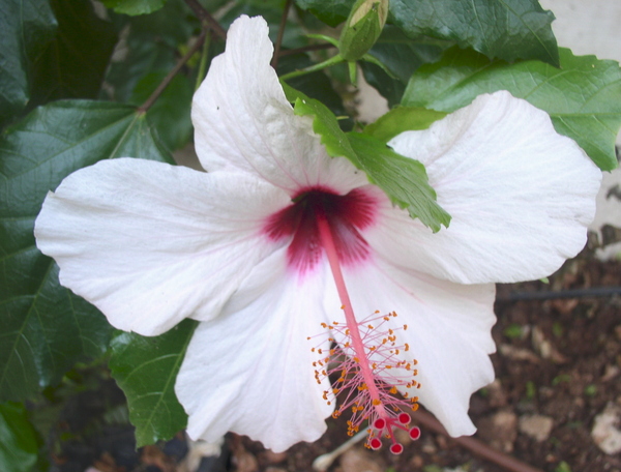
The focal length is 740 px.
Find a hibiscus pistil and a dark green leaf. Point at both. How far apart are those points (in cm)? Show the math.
Hibiscus pistil: at (367, 363), depth: about 17.3 cm
Dark green leaf: at (538, 85), depth: about 18.2 cm
Difference across the image: about 8.0 cm
Depth difference = 18.2 - 17.3 = 0.9 cm
Distance = sqrt(difference across the image^2 + depth difference^2) = sqrt(8.0^2 + 0.9^2) = 8.1 cm
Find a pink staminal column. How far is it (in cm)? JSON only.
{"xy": [352, 338], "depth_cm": 17.4}
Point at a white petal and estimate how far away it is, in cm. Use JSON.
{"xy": [155, 239], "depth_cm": 16.4}
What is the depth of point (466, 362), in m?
0.18
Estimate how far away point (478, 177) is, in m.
0.16
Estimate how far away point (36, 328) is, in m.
0.20
